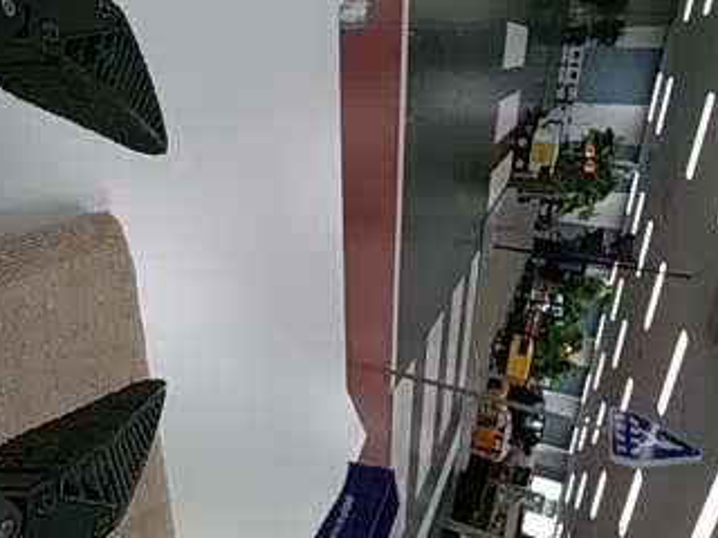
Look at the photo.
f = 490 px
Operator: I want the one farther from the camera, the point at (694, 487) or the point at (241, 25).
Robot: the point at (694, 487)
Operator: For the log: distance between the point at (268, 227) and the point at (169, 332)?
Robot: ~14.0 centimetres
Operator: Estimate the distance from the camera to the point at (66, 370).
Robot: ~26.3 centimetres
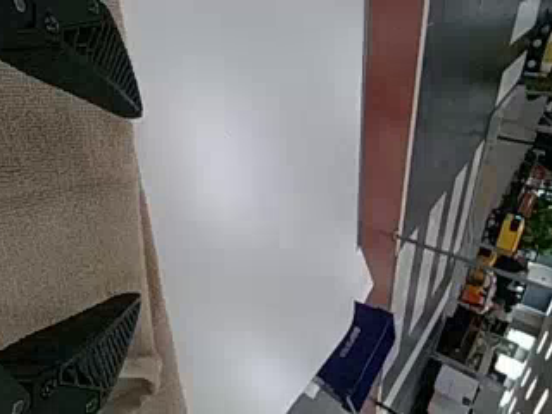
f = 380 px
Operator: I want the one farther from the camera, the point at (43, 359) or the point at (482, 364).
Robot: the point at (482, 364)
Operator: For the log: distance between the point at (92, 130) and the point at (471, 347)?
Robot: ~988.2 centimetres
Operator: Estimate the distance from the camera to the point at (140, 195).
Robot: ~25.7 centimetres
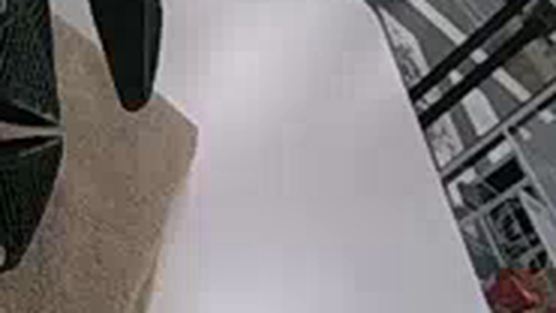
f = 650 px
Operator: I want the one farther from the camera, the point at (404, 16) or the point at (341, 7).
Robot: the point at (404, 16)
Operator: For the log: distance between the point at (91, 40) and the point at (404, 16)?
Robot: ~491.9 centimetres
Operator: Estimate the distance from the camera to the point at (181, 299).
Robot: ~31.9 centimetres
